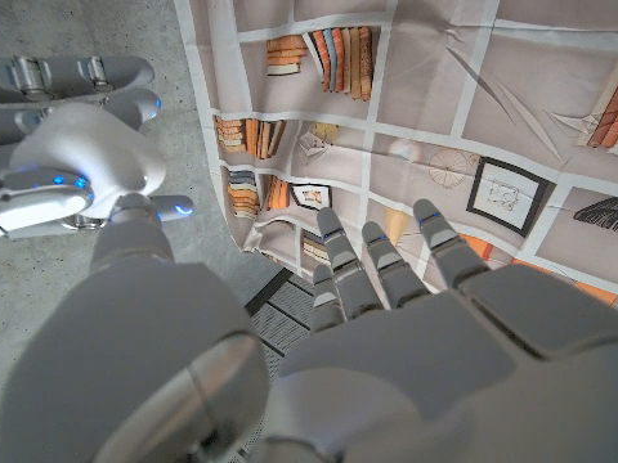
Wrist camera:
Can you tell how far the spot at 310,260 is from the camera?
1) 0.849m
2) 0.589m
1) 0.849m

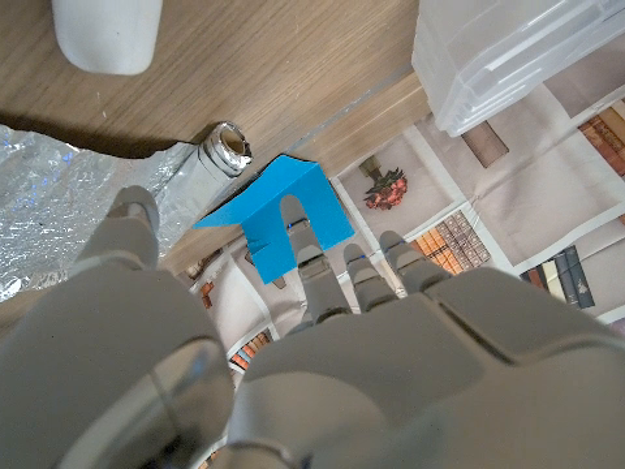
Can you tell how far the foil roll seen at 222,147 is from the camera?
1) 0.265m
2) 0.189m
1) 0.265m

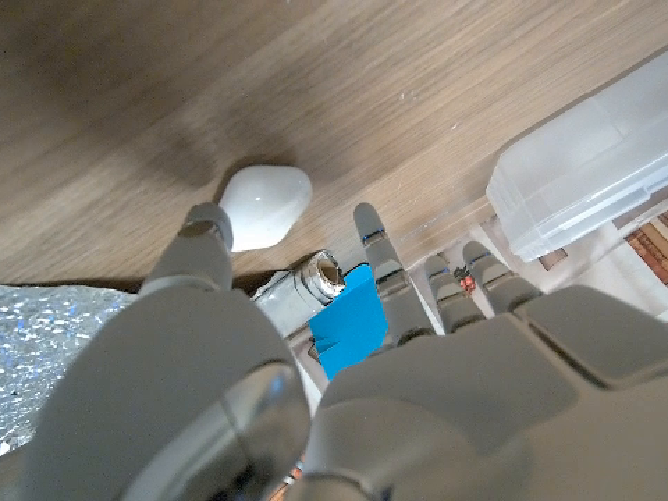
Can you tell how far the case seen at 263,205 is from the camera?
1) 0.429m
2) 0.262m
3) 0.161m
3) 0.161m

